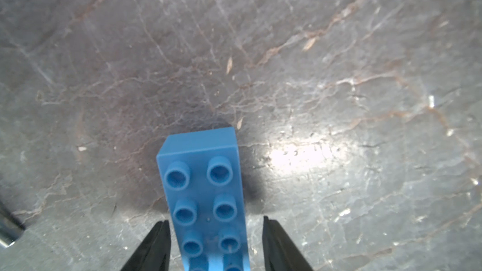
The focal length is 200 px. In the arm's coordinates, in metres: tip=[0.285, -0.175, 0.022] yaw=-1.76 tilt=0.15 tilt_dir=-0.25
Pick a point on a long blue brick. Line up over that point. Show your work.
Long blue brick: pixel (204, 206)
Spot straight below the gripper: (213, 235)
Gap right in the image: about -0.003 m
Gap up in the image: about 0.023 m
Image right, in the arm's axes = (cos(yaw), sin(yaw)) = (cos(-1.76), sin(-1.76)) = (-0.188, -0.982)
Image up, in the arm's axes = (-sin(yaw), cos(yaw)) = (0.982, -0.188)
Move = gap right * image right + gap up * image up = -0.003 * (-0.188, -0.982) + 0.023 * (0.982, -0.188) = (0.023, -0.001) m
Target = tip + move = (0.285, -0.175) + (0.023, -0.001) = (0.308, -0.176) m
Distance to move = sqrt(0.023^2 + (-0.001)^2) = 0.023 m
Already lined up (within 0.02 m)? 0.023 >= 0.02, so no
